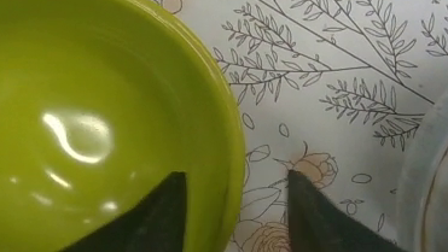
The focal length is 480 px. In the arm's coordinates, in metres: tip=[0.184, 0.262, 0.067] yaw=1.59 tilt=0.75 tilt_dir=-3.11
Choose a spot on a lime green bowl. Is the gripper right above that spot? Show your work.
Lime green bowl: pixel (29, 99)
Spot straight below the gripper: (236, 183)
Error right in the image: about -0.073 m
Error up in the image: about 0.024 m
Image right, in the arm's axes = (cos(yaw), sin(yaw)) = (cos(1.59), sin(1.59)) = (-0.019, 1.000)
Image up, in the arm's axes = (-sin(yaw), cos(yaw)) = (-1.000, -0.019)
Move = error right * image right + error up * image up = -0.073 * (-0.019, 1.000) + 0.024 * (-1.000, -0.019) = (-0.023, -0.073) m
New position = tip + move = (0.184, 0.262) + (-0.023, -0.073) = (0.161, 0.189) m
Distance to move = sqrt((-0.023)^2 + (-0.073)^2) = 0.077 m
Lined up (within 0.02 m)? 0.077 >= 0.02, so no
